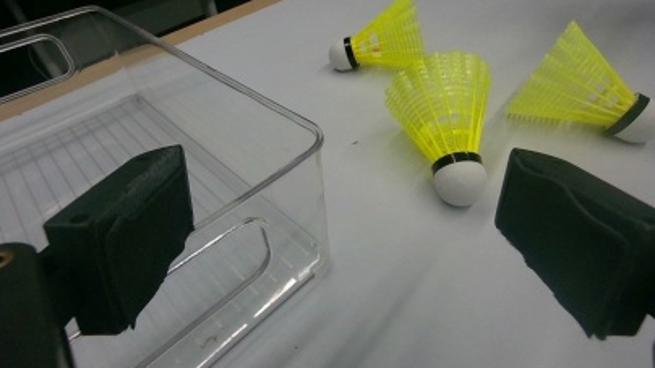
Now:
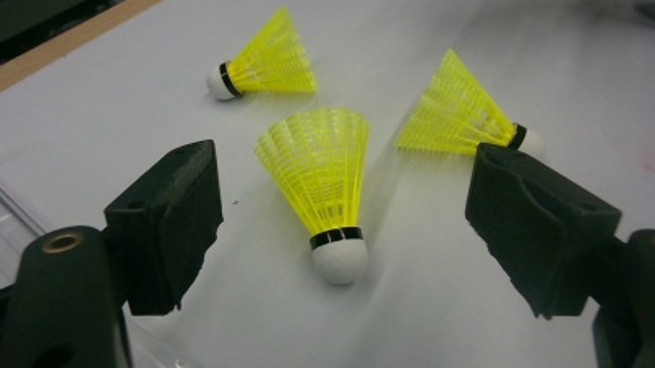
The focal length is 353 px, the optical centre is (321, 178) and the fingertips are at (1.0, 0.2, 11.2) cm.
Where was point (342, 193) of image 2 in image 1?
[468, 124]
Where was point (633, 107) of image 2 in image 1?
out of view
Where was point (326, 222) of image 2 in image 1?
[452, 147]
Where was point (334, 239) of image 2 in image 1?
[459, 159]
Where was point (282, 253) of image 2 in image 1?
[402, 181]
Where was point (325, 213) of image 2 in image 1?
[451, 139]
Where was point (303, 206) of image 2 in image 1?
[431, 134]
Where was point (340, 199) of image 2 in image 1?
[466, 129]
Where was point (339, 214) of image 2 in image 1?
[464, 141]
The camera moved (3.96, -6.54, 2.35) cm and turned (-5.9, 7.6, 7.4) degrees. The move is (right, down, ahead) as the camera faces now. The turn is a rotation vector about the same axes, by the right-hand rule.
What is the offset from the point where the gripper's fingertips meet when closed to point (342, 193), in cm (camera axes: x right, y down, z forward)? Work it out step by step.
Same point in image 1: (468, 124)
Lens distortion: small
Without the rotation = (468, 124) rotated by (5.9, -7.6, -7.4) degrees = (408, 74)
Shift in y = 74 - 193 = -119 px
Pixels from centre = 74 - 178 = -104 px
Depth = (focal length * move down - pixels from centre * move ahead) / shift = (353 * (-6.54) - (-104) * 2.35) / (-119) = (-2308.62 - (-244.4)) / (-119) = -2064.22 / (-119) = 17.3 cm
Right of the camera = (x - centre x) * depth / focal length = (342 - 321) * 17.3 / 353 = 1.0 cm
Down from the camera = (y - centre y) * depth / focal length = (193 - 178) * 17.3 / 353 = 0.7 cm
From the fingertips = (right, down, depth) - fingertips = (1.0, 0.7, 17.3) - (1.0, 0.2, 11.2) = (0.0, 0.5, 6.1) cm
If I closed now, would that point be between the fingertips? no
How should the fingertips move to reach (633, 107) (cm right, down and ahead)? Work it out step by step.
Same point in image 1: out of view, so can't triangulate
Depth by eye: about 25.0 cm
Right of the camera: about 22.3 cm
Down from the camera: about -5.1 cm
From the fingertips = (right, down, depth) - fingertips = (22.3, -5.1, 25.0) - (1.0, 0.2, 11.2) = (21.3, -5.3, 13.8) cm
If I closed now, would that point be between the fingertips? no
